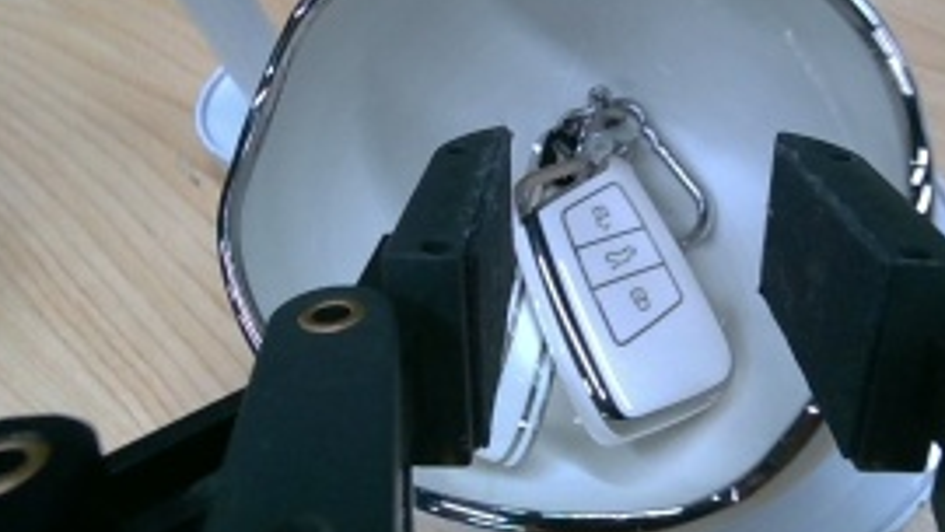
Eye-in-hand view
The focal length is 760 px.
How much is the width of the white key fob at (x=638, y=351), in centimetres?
3.8cm

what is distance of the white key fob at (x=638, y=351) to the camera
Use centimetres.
16.5cm

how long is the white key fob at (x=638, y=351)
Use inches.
2.2in

